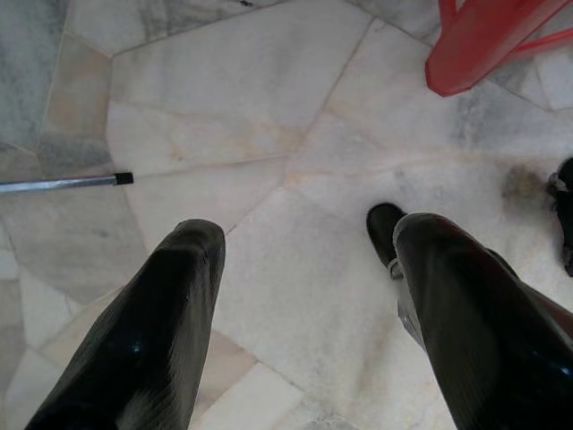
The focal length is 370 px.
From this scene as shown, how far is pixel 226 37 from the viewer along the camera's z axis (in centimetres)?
64.7

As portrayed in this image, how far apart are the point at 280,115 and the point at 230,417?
0.605 metres

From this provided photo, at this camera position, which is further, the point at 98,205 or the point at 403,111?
the point at 98,205

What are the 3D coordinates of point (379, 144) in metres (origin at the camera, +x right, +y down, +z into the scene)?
(0.150, -0.121, 0.626)

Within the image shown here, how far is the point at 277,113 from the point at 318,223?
20.9cm

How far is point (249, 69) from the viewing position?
0.647 metres

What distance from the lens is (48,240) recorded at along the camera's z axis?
0.774 metres

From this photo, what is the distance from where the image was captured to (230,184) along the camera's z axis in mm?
679

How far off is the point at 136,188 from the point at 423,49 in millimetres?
577

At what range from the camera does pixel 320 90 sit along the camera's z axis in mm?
630

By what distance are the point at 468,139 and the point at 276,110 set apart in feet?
1.077

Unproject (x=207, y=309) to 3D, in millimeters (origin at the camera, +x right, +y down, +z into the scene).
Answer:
(-19, 21, 83)

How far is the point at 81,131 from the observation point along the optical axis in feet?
2.374

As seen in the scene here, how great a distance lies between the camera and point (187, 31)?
25.95 inches

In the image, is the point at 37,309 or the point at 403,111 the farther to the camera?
the point at 37,309

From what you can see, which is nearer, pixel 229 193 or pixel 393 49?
pixel 393 49

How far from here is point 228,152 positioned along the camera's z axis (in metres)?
0.672

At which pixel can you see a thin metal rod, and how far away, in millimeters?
(64, 184), 630 millimeters
